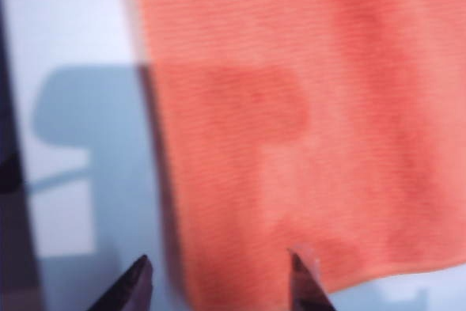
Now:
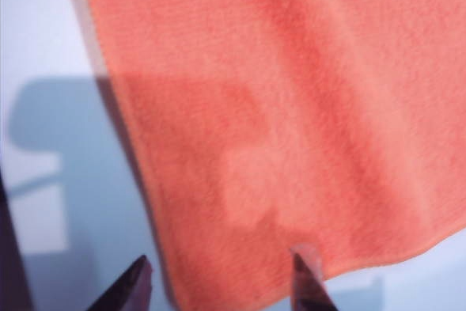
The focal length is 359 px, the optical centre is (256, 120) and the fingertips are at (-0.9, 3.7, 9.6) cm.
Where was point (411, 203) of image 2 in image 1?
[463, 206]
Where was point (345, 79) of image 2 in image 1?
[407, 56]
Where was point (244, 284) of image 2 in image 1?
[264, 286]
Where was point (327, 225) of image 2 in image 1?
[363, 225]
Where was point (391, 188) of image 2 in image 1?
[442, 187]
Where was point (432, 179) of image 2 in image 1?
out of view
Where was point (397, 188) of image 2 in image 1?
[449, 188]
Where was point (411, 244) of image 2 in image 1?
[458, 251]
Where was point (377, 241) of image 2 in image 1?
[418, 246]
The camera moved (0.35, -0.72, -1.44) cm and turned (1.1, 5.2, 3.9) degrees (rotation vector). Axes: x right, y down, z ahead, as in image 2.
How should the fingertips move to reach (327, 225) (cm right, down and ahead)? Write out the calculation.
In image 1: (363, 225)
Lens distortion: small
With the camera's turn undone = (363, 225) rotated by (-1.1, -5.2, -3.9) degrees = (336, 224)
Parallax in x = 336 − 327 = 9 px, too small to triangulate
Depth ≈ 14.6 cm
Right of the camera = (x − centre x) × depth ÷ focal length = (327 − 256) × 14.6 ÷ 359 = 2.9 cm
Down from the camera = (y − centre y) × depth ÷ focal length = (225 − 120) × 14.6 ÷ 359 = 4.3 cm
From the fingertips = (right, down, depth) − fingertips = (2.9, 4.3, 14.6) − (-0.9, 3.7, 9.6) = (3.8, 0.6, 5.0) cm
Would closing now pinch that exact spot? no
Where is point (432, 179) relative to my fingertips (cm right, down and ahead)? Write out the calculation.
In image 1: out of view, so can't triangulate
Depth ≈ 15.8 cm
Right of the camera = (x − centre x) × depth ÷ focal length = (432 − 256) × 15.8 ÷ 359 = 7.7 cm
Down from the camera = (y − centre y) × depth ÷ focal length = (179 − 120) × 15.8 ÷ 359 = 2.6 cm
From the fingertips = (right, down, depth) − fingertips = (7.7, 2.6, 15.8) − (-0.9, 3.7, 9.6) = (8.6, -1.1, 6.2) cm
Would closing now pinch that exact spot? no
